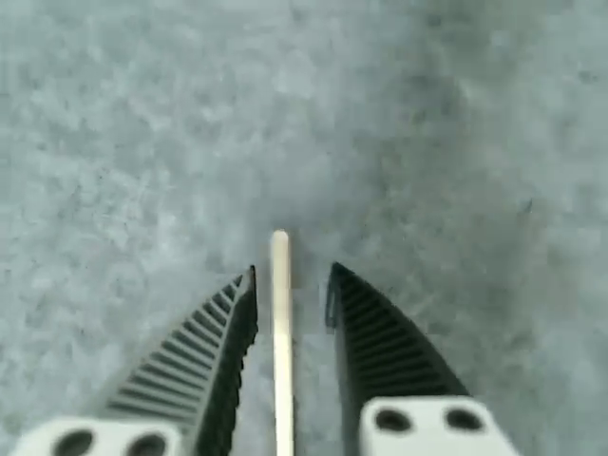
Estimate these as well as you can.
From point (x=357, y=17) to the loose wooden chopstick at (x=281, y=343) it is 4.1 in.
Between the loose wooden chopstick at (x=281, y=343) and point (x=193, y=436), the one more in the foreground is point (x=193, y=436).
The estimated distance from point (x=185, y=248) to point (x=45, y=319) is 1.9 in.
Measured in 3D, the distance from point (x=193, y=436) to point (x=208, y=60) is 4.2 in.
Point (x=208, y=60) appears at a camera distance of 5.2 in.
